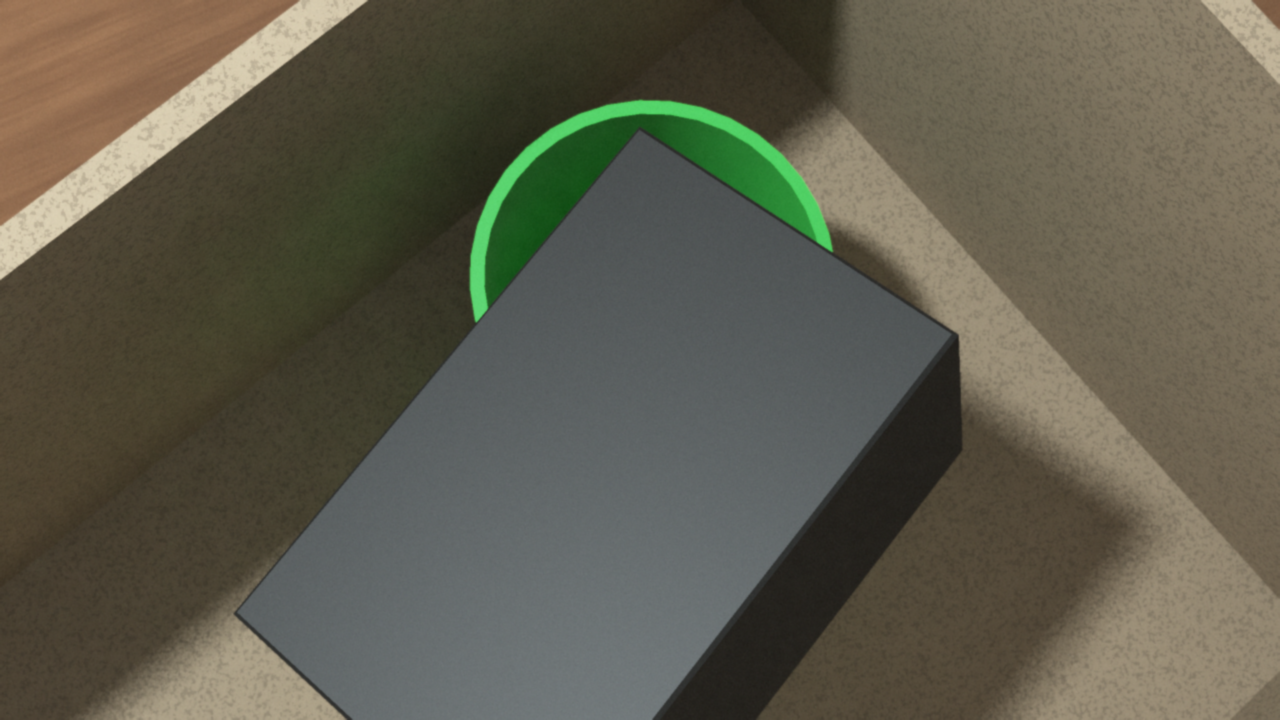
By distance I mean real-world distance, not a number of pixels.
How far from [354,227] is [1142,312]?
19.4 cm

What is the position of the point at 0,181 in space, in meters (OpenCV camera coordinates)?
(-0.180, -0.050, 0.425)

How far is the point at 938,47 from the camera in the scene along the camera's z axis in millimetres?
366

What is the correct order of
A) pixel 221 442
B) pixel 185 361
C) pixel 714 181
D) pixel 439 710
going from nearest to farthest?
pixel 439 710
pixel 714 181
pixel 185 361
pixel 221 442

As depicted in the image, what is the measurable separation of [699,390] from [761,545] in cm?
2.8

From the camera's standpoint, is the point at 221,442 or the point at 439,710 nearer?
the point at 439,710

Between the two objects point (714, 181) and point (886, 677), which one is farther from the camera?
point (886, 677)

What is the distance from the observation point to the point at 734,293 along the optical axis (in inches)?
9.86

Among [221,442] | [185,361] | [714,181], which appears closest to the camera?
[714,181]

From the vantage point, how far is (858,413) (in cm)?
23.9

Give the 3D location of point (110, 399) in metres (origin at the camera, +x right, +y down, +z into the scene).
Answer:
(-0.119, 0.009, 0.340)

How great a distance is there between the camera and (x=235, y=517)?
1.344 ft

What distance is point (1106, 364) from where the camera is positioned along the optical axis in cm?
41.2

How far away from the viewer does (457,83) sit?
13.05 inches

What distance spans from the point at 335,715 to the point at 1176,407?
0.775ft

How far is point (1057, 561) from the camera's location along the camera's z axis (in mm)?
423

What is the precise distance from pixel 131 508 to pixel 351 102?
0.17 metres

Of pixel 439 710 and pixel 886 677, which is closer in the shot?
pixel 439 710

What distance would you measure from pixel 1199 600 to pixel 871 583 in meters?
0.09

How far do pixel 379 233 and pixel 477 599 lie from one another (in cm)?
16.3

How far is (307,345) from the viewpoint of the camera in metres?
0.42

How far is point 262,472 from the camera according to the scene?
41.2 centimetres

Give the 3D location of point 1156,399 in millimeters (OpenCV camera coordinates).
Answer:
(137, 10, 401)
